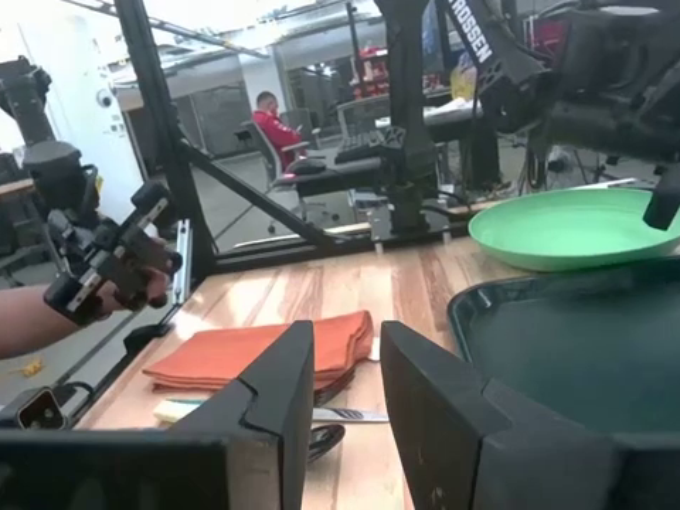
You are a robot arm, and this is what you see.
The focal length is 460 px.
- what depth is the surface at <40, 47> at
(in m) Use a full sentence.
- Measured from the camera, the surface at <40, 47> is 3.306 metres away.
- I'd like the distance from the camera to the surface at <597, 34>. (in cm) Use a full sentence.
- The surface at <597, 34> is at a depth of 43.8 centimetres.
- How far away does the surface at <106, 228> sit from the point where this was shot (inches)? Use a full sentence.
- From where the picture was taken, the surface at <106, 228> is about 19.3 inches away.
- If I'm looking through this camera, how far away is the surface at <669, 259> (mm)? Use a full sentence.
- The range from the camera to the surface at <669, 259> is 497 millimetres.
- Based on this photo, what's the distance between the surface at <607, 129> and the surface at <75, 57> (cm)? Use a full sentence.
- The vector from the surface at <607, 129> to the surface at <75, 57> has a length of 398.5 centimetres.
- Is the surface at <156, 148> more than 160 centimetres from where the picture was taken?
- no
